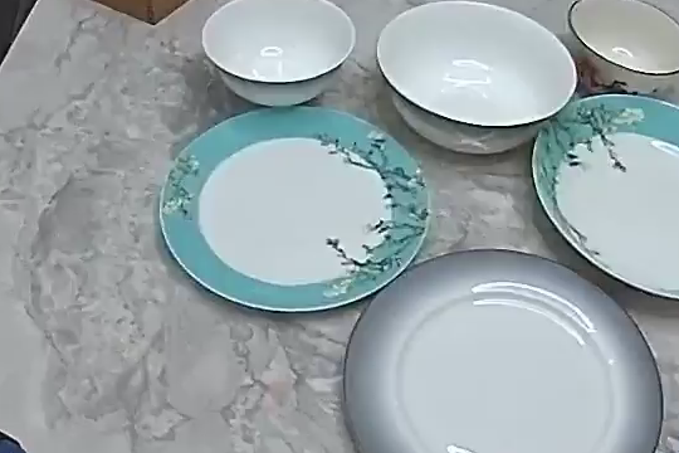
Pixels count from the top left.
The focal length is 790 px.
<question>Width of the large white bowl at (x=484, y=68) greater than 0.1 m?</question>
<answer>Yes.</answer>
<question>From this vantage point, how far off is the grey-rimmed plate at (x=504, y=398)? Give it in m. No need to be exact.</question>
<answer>0.49 m.</answer>
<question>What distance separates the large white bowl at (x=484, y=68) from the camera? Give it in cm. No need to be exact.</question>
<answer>69 cm.</answer>
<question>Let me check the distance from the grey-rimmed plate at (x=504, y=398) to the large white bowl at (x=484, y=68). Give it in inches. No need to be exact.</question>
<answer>13 in.</answer>
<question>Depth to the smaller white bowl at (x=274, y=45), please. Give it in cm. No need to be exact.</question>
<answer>69 cm.</answer>
